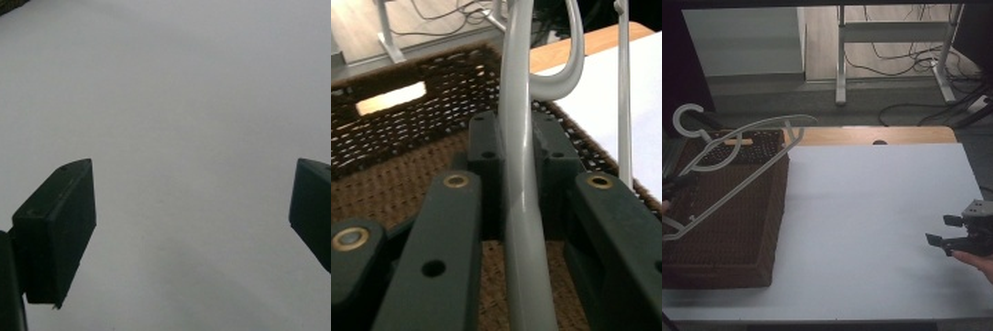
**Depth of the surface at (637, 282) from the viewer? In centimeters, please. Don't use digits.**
five centimetres

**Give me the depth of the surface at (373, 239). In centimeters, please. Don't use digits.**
six centimetres

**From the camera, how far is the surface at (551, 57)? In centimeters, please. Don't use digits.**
sixty-two centimetres

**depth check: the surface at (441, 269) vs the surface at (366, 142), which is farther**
the surface at (366, 142)

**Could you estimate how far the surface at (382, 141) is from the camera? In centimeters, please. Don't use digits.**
thirty-eight centimetres

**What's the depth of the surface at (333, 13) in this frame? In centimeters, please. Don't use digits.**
one hundred ninety-seven centimetres

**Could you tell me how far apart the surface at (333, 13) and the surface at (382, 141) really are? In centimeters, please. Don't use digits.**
two hundred nine centimetres

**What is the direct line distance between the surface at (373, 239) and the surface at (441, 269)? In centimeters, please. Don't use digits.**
two centimetres

